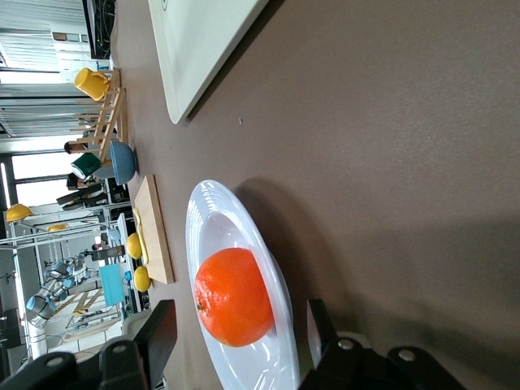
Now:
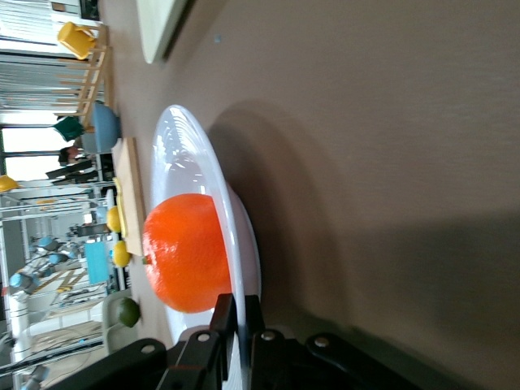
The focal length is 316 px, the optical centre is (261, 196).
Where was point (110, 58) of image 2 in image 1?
[123, 99]
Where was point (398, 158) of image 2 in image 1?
[386, 245]
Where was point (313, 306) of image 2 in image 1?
hidden
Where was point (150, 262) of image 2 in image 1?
[204, 308]
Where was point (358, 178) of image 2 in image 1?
[360, 252]
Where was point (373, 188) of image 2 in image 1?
[371, 261]
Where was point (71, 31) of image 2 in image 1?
[88, 76]
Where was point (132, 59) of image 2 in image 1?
[150, 107]
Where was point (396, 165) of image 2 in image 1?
[385, 249]
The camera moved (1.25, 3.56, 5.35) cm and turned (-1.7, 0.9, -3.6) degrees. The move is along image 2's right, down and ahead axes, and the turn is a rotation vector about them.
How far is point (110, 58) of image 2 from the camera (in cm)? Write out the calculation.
In image 1: (123, 99)
Lens distortion: small
Without the rotation = (123, 99) rotated by (1.7, -0.9, 3.6) degrees = (122, 79)
Disparity in y = 79 - 58 = 21 px
Pixels from centre = 79 - 196 = -117 px
Depth = (focal length × move down - pixels from centre × move ahead) / disparity = (316 × 3.56 - (-117) × 5.35) / 21 = (1124.96 - (-625.95)) / 21 = 1750.91 / 21 = 83.4 cm
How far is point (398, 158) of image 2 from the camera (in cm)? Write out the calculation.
In image 1: (386, 245)
Lens distortion: small
Without the rotation = (386, 245) rotated by (1.7, -0.9, 3.6) degrees = (377, 243)
Disparity in y = 243 - 158 = 85 px
Pixels from centre = 243 - 196 = 47 px
Depth = (focal length × move down - pixels from centre × move ahead) / disparity = (316 × 3.56 - 47 × 5.35) / 85 = (1124.96 - 251.45) / 85 = 873.51 / 85 = 10.3 cm
